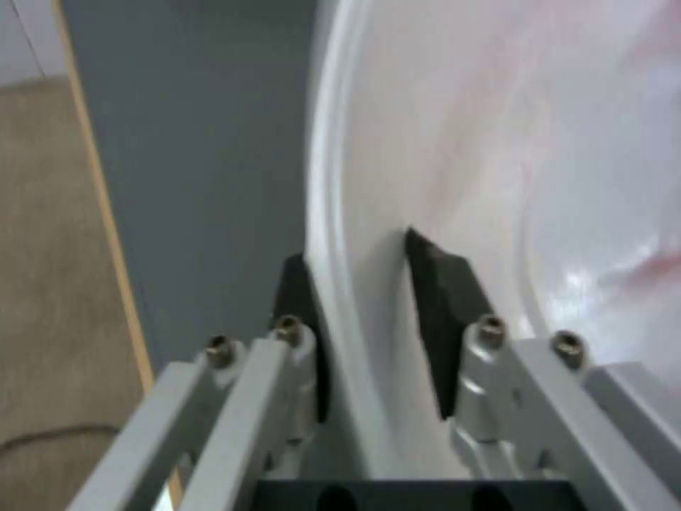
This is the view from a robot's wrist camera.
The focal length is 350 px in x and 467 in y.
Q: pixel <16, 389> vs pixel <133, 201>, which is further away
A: pixel <16, 389>
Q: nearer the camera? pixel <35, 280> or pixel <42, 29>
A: pixel <35, 280>
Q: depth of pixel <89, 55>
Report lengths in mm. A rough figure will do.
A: 200
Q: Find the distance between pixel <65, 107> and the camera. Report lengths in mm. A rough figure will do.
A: 1128
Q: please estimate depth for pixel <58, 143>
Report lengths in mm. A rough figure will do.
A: 1068
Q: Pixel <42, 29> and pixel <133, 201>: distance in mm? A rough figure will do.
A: 1356
